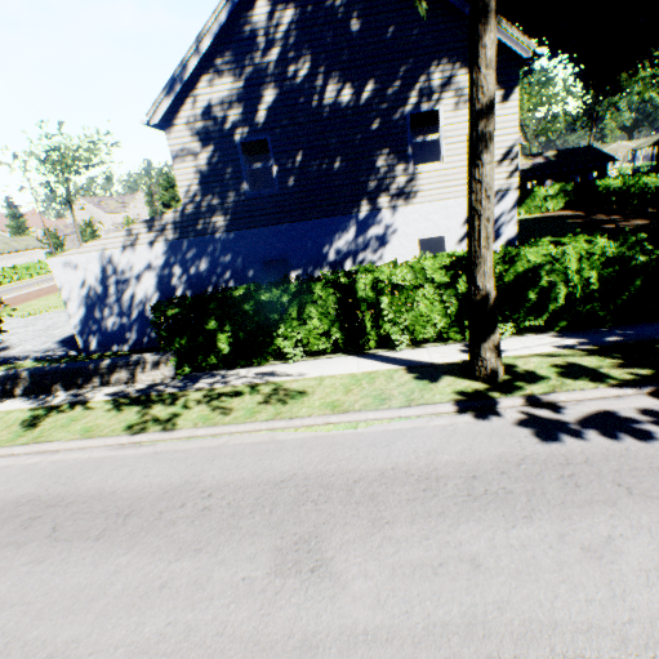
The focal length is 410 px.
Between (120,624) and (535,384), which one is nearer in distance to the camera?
(120,624)

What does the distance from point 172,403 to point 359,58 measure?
411 inches

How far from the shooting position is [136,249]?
1366 cm

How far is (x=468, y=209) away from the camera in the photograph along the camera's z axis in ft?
25.0

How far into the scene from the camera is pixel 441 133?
12177 mm

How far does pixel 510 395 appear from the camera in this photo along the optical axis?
7741 millimetres

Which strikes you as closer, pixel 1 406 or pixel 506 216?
pixel 1 406

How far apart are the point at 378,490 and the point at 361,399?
8.88ft

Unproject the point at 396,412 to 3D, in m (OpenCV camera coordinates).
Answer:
(1.26, 1.58, 7.73)

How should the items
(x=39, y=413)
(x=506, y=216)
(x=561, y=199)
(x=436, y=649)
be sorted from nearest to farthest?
(x=436, y=649) < (x=39, y=413) < (x=506, y=216) < (x=561, y=199)

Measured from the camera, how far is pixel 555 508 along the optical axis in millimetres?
5097

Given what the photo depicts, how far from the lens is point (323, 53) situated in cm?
1175

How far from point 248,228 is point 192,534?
9.82 metres

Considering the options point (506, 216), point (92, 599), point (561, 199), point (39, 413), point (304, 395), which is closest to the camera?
point (92, 599)

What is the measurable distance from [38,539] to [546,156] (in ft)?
201

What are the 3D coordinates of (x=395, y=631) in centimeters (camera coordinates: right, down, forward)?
(64, 295, 390)

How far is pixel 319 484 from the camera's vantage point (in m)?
6.19

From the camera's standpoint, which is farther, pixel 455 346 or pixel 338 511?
pixel 455 346

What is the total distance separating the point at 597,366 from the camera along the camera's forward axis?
8336 mm

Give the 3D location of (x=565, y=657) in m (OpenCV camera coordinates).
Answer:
(2.06, 2.87, 3.49)

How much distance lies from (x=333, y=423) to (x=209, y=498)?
263cm

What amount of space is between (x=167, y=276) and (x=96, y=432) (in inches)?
258

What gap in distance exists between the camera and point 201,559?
509 cm
